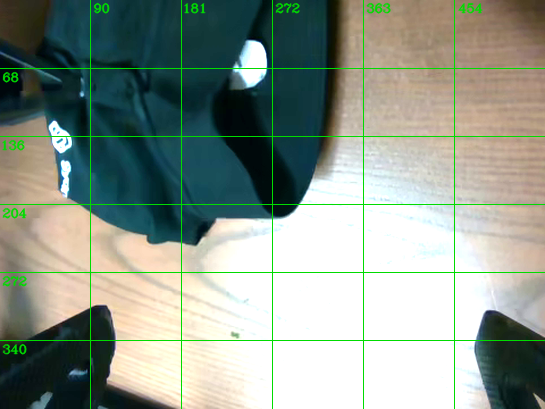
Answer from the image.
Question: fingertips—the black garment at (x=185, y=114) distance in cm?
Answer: Around 19.7 cm, I'd say.

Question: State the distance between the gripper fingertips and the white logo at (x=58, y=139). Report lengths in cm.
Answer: Around 28.4 cm to the white logo at (x=58, y=139).

